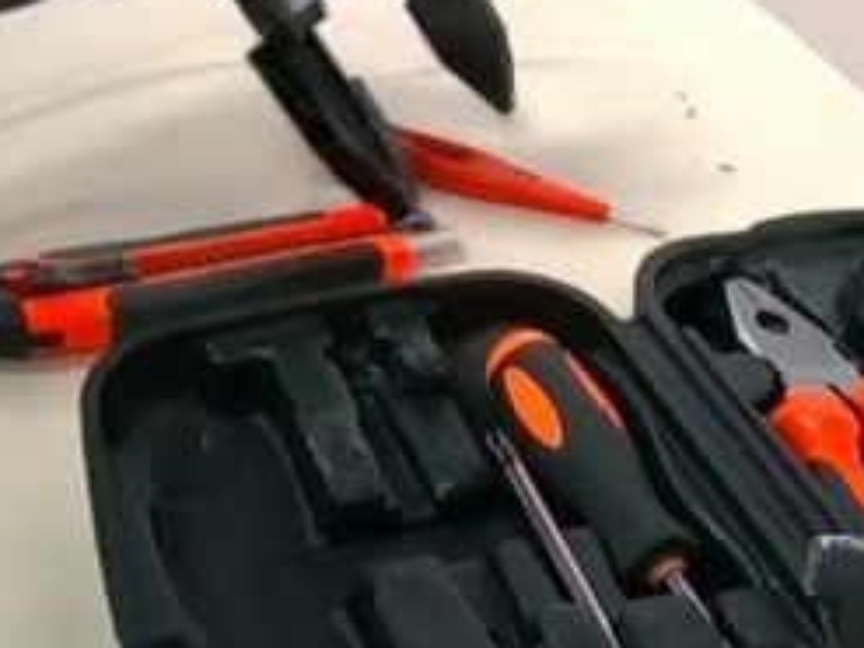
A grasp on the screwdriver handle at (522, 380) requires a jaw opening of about 25mm.
